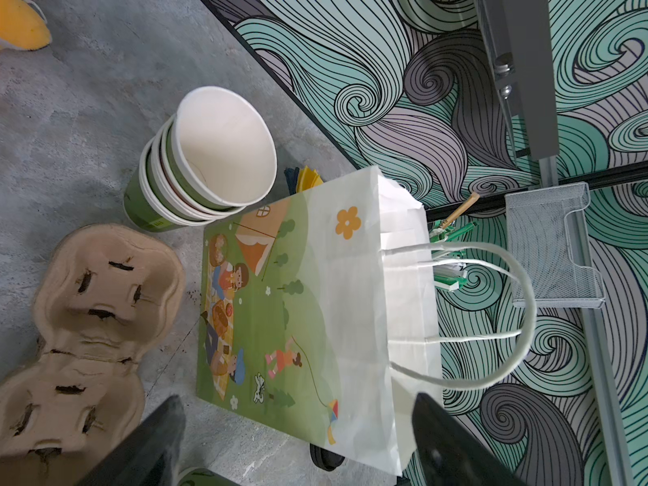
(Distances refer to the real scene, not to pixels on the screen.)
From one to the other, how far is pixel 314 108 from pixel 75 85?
468 mm

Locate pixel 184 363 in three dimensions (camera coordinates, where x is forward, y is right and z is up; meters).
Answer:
(0.330, -0.179, -0.144)

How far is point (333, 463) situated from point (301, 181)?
46.4cm

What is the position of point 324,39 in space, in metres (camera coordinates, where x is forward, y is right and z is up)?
(0.521, -0.002, 0.356)

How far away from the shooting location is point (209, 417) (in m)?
0.35

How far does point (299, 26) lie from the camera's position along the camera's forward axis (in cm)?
50.3

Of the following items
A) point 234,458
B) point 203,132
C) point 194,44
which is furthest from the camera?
point 194,44

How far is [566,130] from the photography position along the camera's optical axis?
64.8cm

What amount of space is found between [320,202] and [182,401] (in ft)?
0.95

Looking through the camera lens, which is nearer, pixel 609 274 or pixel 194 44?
pixel 194 44

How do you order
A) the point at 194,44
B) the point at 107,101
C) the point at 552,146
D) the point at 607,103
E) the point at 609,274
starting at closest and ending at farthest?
the point at 107,101 < the point at 194,44 < the point at 552,146 < the point at 607,103 < the point at 609,274

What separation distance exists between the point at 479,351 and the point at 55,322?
0.88 m

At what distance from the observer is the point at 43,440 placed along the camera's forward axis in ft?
0.68

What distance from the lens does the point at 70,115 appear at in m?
0.27

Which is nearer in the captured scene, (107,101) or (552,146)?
(107,101)

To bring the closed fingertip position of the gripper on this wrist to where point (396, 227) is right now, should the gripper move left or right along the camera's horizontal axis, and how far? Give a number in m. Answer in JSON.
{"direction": "right", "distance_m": 0.090}

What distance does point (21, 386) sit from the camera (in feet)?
0.59

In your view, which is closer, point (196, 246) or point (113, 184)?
point (113, 184)

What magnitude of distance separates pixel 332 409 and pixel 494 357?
2.298 ft

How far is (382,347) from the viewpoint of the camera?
0.20 m

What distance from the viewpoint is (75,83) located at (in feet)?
0.92

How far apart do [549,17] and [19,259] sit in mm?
585

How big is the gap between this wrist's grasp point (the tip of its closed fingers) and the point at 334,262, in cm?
14.4

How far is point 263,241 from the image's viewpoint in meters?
0.29

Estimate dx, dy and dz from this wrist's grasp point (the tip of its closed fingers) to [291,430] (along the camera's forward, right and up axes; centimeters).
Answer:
(14.6, -2.0, -10.4)

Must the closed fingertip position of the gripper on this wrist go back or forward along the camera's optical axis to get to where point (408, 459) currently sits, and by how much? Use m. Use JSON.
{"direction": "forward", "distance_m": 0.111}

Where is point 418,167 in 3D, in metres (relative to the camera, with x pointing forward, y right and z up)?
(0.810, 0.265, 0.200)
